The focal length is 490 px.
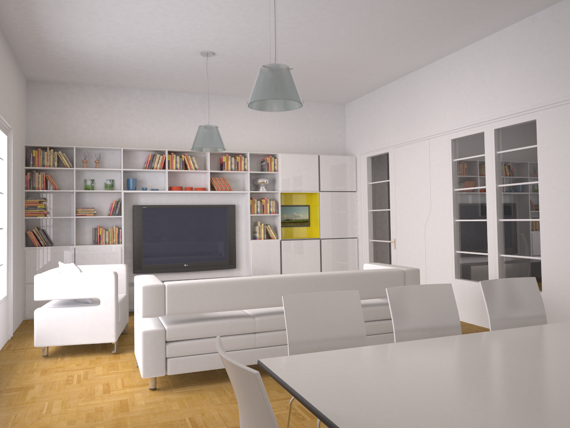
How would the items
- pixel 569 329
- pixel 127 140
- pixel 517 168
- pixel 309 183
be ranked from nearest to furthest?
pixel 569 329 < pixel 517 168 < pixel 127 140 < pixel 309 183

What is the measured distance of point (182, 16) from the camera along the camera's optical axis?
520 centimetres

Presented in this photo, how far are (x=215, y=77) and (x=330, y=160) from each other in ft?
8.29

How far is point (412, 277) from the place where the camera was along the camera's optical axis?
4.76 m

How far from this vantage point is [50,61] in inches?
258

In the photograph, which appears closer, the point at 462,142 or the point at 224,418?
the point at 224,418

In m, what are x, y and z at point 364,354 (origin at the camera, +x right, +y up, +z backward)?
(0.36, -0.69, -2.25)

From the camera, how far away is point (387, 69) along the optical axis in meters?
7.16

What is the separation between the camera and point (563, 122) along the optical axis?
496 cm

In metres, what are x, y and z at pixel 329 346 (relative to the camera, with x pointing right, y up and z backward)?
(0.25, -0.79, -2.73)

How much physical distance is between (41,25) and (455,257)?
5.68m

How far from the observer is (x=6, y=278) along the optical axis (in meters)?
5.72

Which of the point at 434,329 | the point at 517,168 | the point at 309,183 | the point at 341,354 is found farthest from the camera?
the point at 309,183

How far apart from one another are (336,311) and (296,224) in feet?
19.7

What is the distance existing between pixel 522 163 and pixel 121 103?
5892 mm

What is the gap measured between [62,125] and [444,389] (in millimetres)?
7275

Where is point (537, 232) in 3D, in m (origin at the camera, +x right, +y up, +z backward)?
(2.72, -0.31, -5.31)

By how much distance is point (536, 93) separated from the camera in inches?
207

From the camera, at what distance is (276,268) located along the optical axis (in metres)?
8.31

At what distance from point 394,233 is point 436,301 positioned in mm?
4809

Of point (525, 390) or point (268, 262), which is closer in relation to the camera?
point (525, 390)

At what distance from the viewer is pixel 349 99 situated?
8.93 metres

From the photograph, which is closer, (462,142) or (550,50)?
(550,50)
